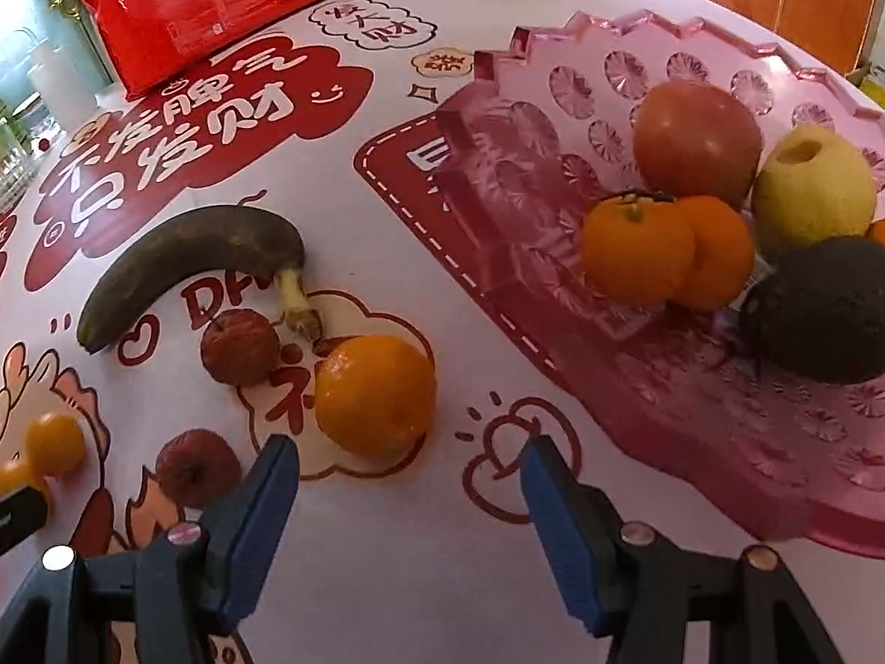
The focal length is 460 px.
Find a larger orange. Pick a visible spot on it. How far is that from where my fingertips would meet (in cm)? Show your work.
Where the fingertips would meet: at (412, 449), depth ≈ 12.9 cm
Larger orange: at (376, 384), depth ≈ 13.8 cm
Forward = object depth − fingertip depth = 13.8 − 12.9 = 0.9 cm
Right of the fingertips ≈ -1.1 cm
Down from the fingertips ≈ -1.8 cm
Straight-line distance = √(forward² + right² + down²) = √(0.9² + (-1.1)² + (-1.8)²) = 2.3 cm
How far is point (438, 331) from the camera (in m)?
0.18
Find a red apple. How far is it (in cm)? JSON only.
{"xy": [696, 141], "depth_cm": 14.8}
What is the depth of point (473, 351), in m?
0.18
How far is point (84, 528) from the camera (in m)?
0.15
